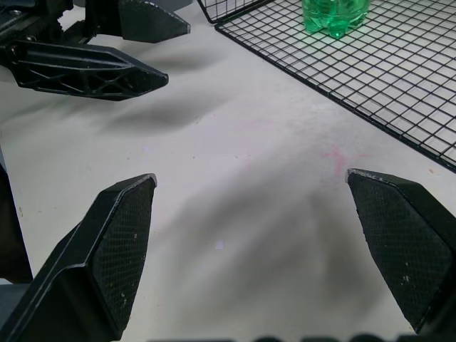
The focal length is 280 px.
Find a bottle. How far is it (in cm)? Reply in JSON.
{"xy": [336, 16], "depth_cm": 24.5}
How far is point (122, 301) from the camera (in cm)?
7.0
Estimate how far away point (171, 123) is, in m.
0.219
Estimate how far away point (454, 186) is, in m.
0.153
